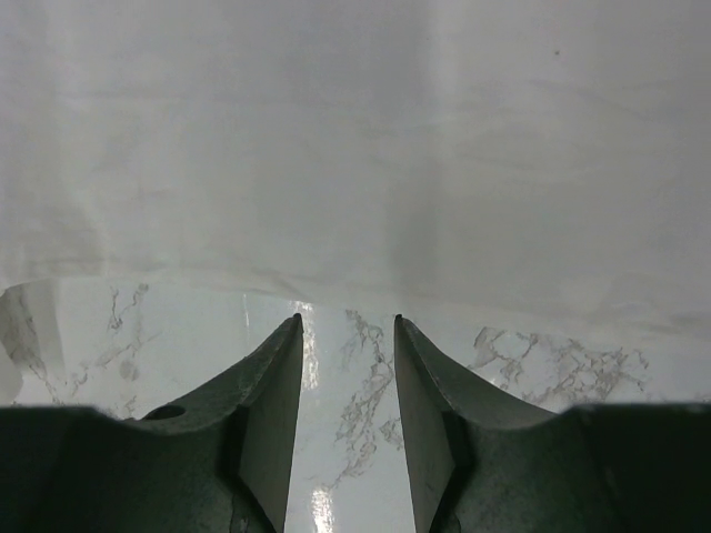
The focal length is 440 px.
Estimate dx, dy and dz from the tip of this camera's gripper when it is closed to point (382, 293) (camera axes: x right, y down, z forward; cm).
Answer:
(1.7, -0.7, 7.5)

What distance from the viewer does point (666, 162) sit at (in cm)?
19.0

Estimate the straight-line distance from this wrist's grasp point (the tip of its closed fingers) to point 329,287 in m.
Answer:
0.08

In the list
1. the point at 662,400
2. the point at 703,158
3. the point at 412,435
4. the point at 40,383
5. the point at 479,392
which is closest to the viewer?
the point at 479,392

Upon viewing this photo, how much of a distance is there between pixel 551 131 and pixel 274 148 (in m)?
0.13

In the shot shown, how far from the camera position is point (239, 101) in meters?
0.22

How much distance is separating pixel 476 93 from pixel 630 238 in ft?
0.32

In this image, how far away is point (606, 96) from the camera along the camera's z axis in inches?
7.46

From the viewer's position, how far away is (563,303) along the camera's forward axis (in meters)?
0.21

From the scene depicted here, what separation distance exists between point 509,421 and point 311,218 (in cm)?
17.0

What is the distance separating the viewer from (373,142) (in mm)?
211

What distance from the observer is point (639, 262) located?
19.9cm

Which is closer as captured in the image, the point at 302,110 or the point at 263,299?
the point at 302,110

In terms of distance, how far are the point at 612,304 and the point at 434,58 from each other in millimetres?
143

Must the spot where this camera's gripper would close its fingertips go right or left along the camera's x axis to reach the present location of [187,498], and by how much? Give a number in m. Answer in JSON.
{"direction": "left", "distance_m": 0.019}

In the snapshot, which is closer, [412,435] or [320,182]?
[412,435]

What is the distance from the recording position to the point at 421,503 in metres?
0.09

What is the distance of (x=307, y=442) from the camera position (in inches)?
9.82

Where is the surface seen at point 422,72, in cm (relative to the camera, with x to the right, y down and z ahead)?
(3.2, -9.1, 20.1)

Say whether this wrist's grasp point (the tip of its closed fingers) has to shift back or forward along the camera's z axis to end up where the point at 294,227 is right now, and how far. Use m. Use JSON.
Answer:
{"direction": "forward", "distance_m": 0.077}

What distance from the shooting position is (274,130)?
0.22 metres

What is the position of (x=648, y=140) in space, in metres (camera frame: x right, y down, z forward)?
(0.130, -0.056, 0.190)

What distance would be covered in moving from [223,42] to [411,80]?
9.5 centimetres

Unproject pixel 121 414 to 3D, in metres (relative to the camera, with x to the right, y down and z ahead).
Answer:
(-0.145, 0.092, 0.269)

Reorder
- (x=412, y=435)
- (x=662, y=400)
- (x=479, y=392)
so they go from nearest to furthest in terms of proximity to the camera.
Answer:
(x=479, y=392), (x=412, y=435), (x=662, y=400)

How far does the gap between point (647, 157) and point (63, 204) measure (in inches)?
11.94

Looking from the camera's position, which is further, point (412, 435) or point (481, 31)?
point (481, 31)
